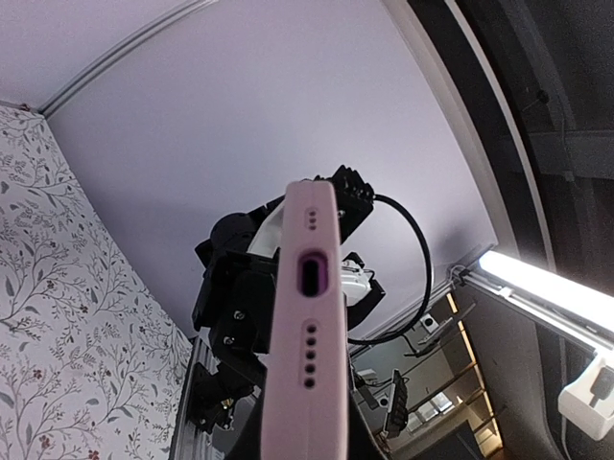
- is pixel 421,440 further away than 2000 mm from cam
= Yes
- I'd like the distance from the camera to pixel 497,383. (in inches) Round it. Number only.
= 157
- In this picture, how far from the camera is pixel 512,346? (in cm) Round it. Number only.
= 332
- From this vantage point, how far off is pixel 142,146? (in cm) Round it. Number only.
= 72
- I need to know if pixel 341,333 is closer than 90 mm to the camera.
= Yes
